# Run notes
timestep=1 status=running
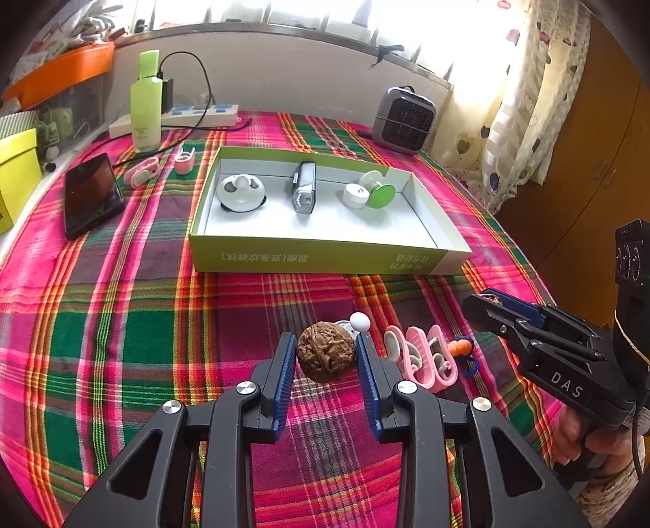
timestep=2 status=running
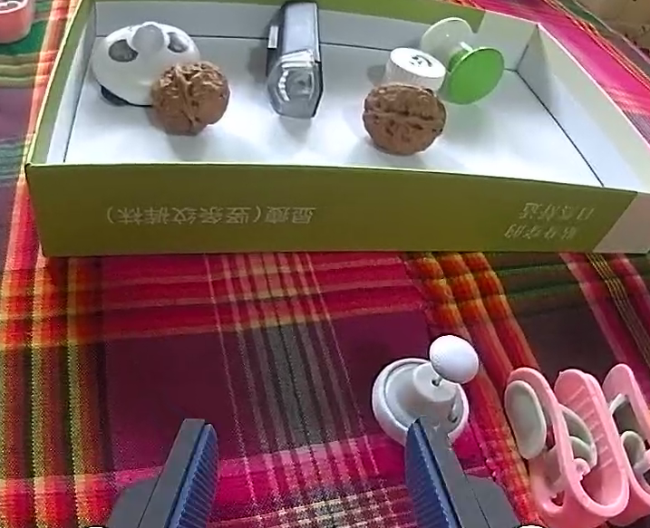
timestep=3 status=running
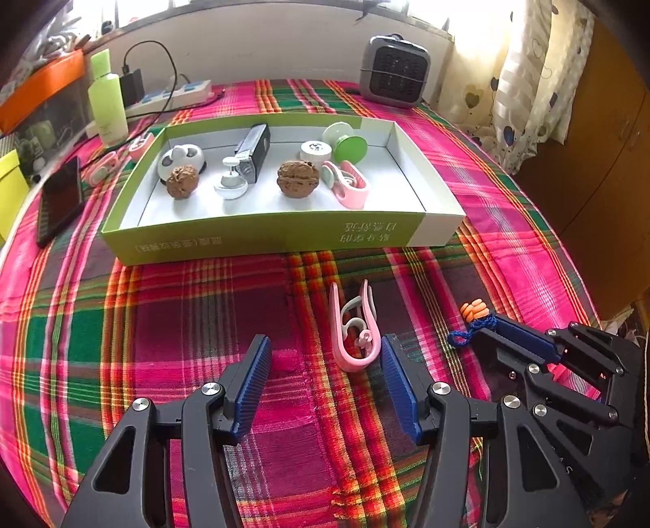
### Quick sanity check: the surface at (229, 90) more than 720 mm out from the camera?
no

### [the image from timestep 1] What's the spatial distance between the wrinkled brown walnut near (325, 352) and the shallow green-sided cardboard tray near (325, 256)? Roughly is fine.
Roughly 83 mm in a straight line.

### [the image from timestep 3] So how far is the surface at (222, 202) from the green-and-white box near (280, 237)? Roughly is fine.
Close to 69 mm.

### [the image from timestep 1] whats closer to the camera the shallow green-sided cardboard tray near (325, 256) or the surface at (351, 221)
The shallow green-sided cardboard tray near (325, 256), I think.

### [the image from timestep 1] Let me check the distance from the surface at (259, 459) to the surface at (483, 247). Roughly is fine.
Roughly 351 mm in a straight line.

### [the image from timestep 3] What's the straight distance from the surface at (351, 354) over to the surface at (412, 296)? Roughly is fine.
The distance is about 57 mm.

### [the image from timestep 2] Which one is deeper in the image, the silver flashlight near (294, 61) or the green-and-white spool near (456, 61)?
Looks like the green-and-white spool.

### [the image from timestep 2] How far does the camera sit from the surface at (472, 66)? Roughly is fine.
Approximately 245 mm.

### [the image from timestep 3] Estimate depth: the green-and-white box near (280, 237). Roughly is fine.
Roughly 143 mm.

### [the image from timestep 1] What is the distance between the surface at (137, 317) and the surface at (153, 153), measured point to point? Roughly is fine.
approx 259 mm

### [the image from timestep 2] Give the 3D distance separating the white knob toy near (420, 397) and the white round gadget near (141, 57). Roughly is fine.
Around 165 mm, point to point.

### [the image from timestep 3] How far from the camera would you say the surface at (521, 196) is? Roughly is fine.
Looks like 267 mm.

